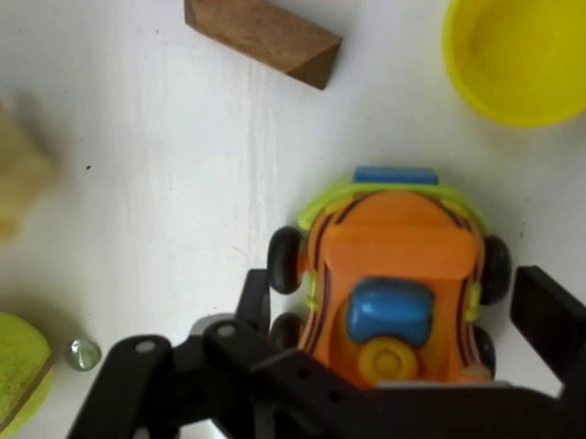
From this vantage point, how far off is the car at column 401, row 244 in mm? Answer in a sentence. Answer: The car at column 401, row 244 sits 154 millimeters from the camera.
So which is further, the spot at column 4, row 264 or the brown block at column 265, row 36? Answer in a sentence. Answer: As for the spot at column 4, row 264 and the brown block at column 265, row 36, the farther away is the spot at column 4, row 264.
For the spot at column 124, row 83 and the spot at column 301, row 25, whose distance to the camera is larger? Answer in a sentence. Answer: Out of the spot at column 124, row 83 and the spot at column 301, row 25, the one further from the camera is the spot at column 124, row 83.
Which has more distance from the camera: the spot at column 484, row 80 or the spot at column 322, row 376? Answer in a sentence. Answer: Depth comparison of the spot at column 322, row 376 and the spot at column 484, row 80: the farther is the spot at column 484, row 80.
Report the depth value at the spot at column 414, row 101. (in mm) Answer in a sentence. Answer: The camera is separated from the spot at column 414, row 101 by 183 millimeters.
